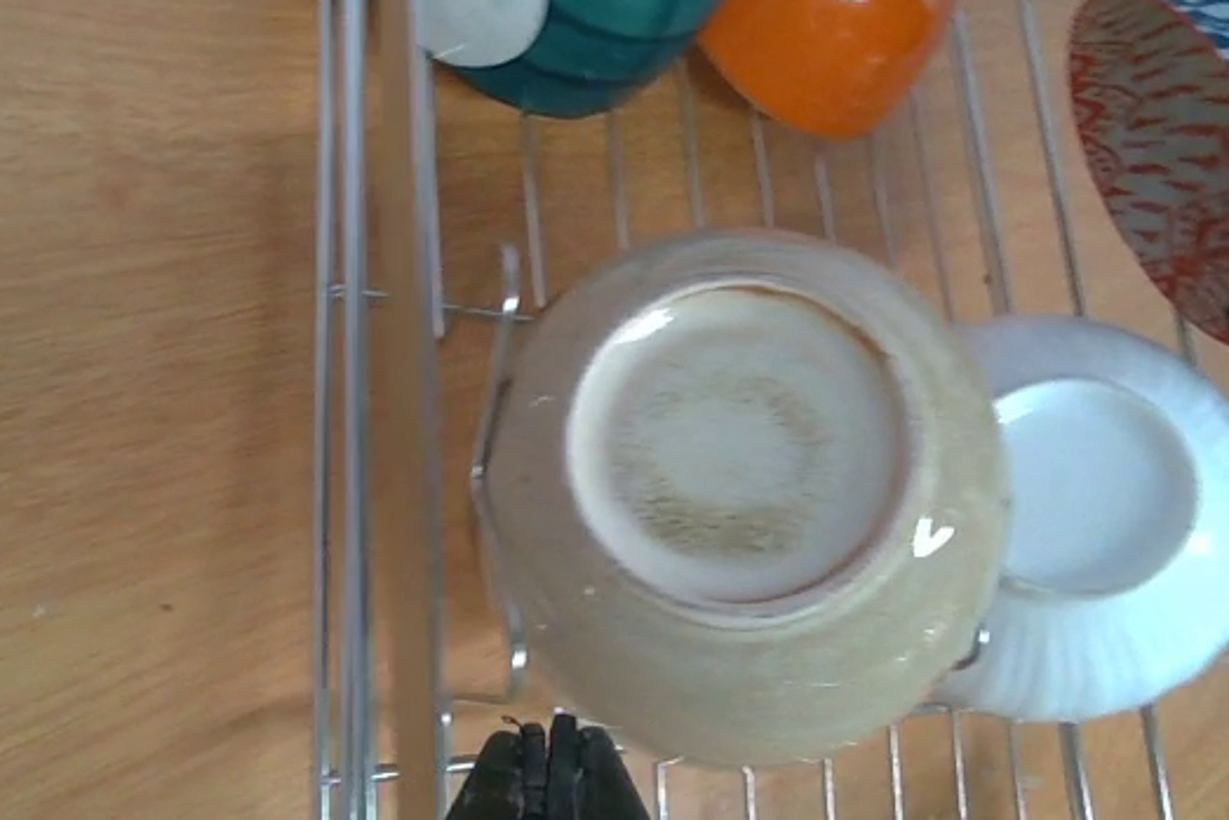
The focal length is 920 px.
I'm about to grab the beige bowl located at column 748, row 475. How wide is it?
Answer: ~8.8 cm
For this image, determine the depth of the blue-patterned bowl located at column 560, row 3.
Answer: ~21.7 cm
the beige bowl located at column 748, row 475 vs the white bowl located at column 1145, row 527, which is further away
Answer: the white bowl
